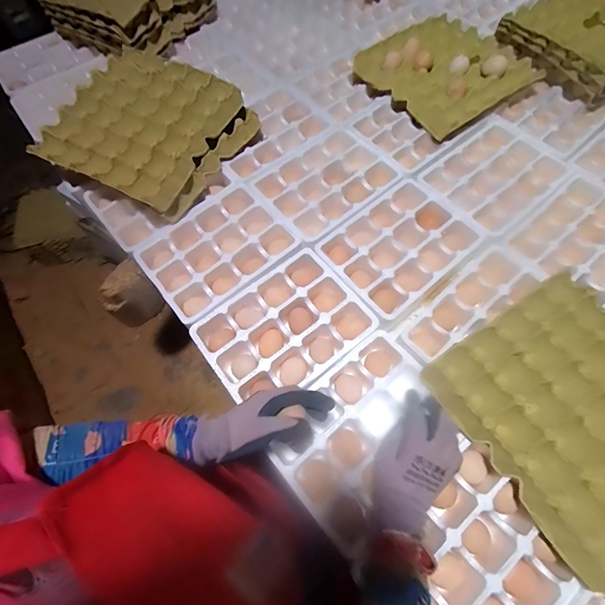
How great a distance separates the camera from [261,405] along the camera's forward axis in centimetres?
38.8

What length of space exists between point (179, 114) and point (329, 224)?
33.0 cm

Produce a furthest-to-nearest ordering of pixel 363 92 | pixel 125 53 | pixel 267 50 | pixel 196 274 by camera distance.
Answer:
pixel 267 50
pixel 363 92
pixel 125 53
pixel 196 274

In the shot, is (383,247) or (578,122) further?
(578,122)

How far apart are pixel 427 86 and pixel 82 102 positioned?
0.665 metres

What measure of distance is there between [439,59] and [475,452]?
0.759 metres

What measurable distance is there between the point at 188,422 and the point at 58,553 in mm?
188

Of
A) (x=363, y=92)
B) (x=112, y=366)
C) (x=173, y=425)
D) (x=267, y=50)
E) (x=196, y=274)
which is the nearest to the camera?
(x=173, y=425)

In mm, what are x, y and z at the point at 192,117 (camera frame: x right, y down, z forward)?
(-195, -328, 613)

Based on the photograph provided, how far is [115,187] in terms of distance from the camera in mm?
564

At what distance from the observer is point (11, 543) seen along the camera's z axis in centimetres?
17.4

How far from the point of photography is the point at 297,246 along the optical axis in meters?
0.588

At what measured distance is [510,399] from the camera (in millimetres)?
451

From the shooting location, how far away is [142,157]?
58.2cm

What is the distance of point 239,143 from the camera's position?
0.680m

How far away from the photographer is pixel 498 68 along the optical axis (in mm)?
713

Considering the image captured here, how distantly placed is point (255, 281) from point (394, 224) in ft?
0.868

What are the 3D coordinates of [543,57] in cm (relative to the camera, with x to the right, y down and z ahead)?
(51.9, -52.9, 74.4)

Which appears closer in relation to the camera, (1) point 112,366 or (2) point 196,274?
(2) point 196,274

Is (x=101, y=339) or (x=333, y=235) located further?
(x=101, y=339)

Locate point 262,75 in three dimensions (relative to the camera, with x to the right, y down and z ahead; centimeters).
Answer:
(-9.3, -53.3, 81.0)

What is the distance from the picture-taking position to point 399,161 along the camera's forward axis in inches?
27.62

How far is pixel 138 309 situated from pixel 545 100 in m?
1.050
